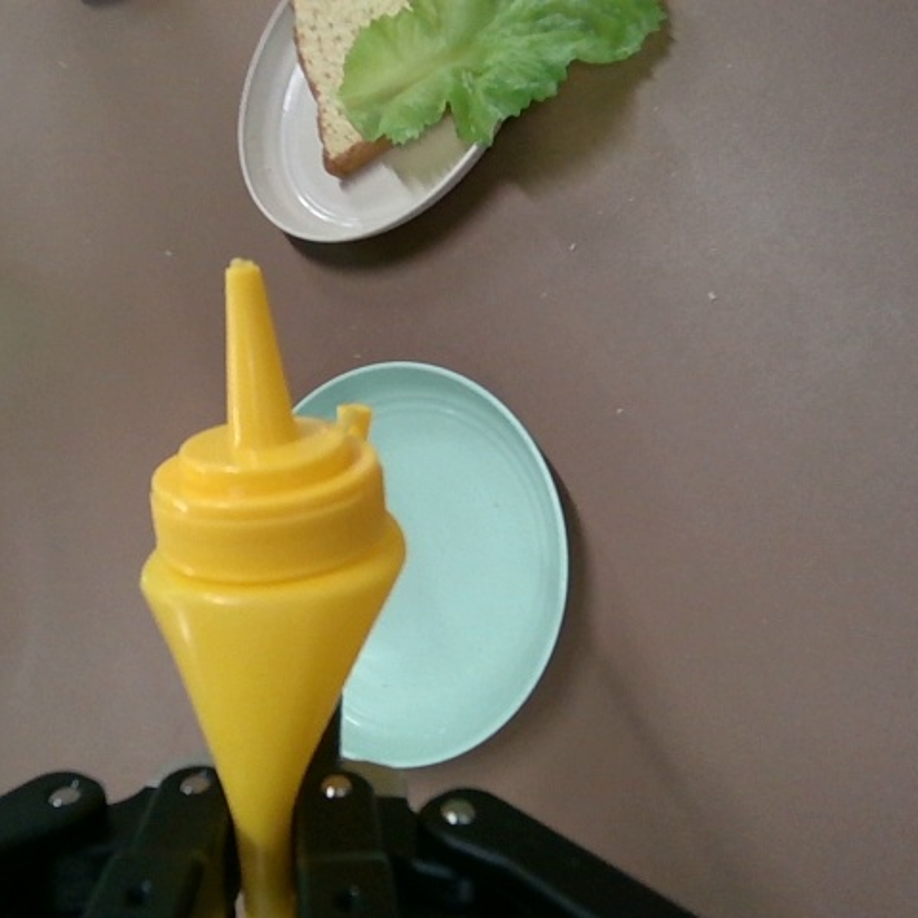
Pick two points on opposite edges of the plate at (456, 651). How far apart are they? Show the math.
True size ≈ 18.2 cm
Edges: (418, 364), (468, 749)
Size in the image = √((468 − 418)² + (749 − 364)²) = 388 px
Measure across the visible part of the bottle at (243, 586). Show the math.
True size ≈ 3.6 cm
Edges: (150, 558), (369, 626)
Size in the image = √((369 − 150)² + (626 − 558)²) = 229 px
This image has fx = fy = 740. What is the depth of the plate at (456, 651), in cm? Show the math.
Distance = focal length × true size ÷ size in the image = 740 × 18.2 ÷ 388 = 34.7 cm
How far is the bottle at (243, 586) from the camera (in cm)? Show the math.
Distance = focal length × true size ÷ size in the image = 740 × 3.6 ÷ 229 = 11.6 cm
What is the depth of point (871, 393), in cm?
27.8
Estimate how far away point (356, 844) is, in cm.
10.0
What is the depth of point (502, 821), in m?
0.107
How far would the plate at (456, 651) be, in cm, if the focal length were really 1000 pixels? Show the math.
Distance = focal length × true size ÷ size in the image = 1000 × 18.2 ÷ 388 = 46.9 cm
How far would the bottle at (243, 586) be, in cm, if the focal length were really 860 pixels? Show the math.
Distance = focal length × true size ÷ size in the image = 860 × 3.6 ÷ 229 = 13.5 cm
